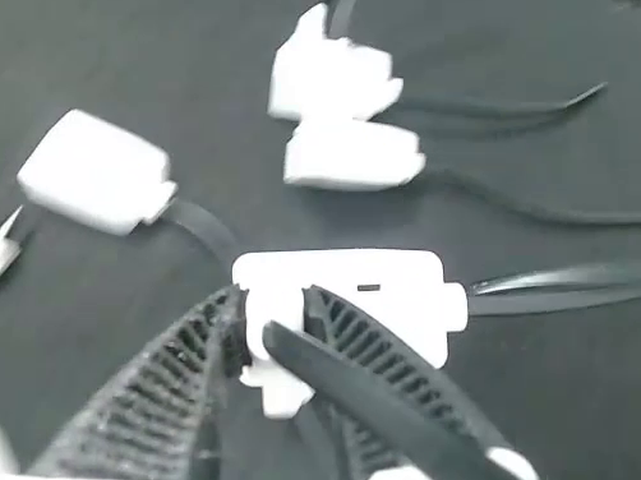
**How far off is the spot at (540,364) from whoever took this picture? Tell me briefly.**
Seen from the camera, the spot at (540,364) lies at a depth of 0.245 m.

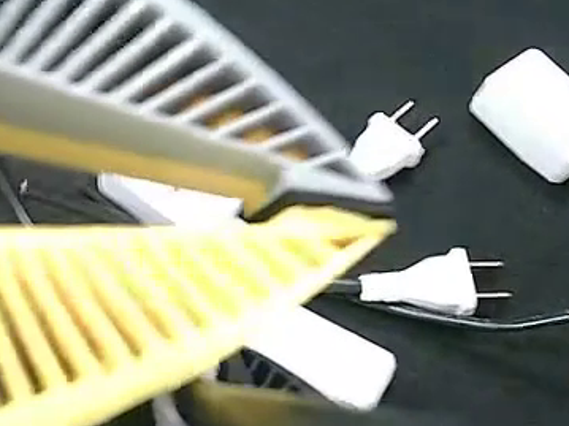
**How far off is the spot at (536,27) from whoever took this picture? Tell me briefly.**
Seen from the camera, the spot at (536,27) lies at a depth of 0.331 m.

